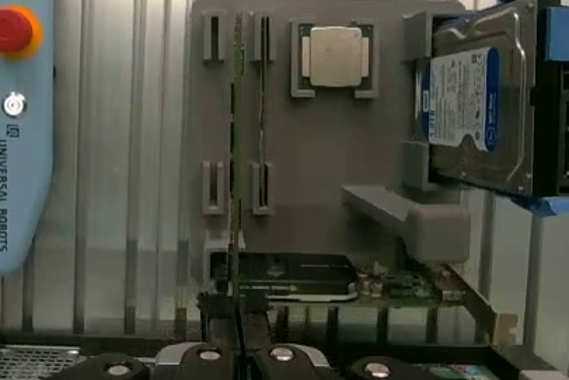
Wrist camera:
Is the square silver processor near (334, 51)'s width under 12 centimetres?
Answer:
Yes
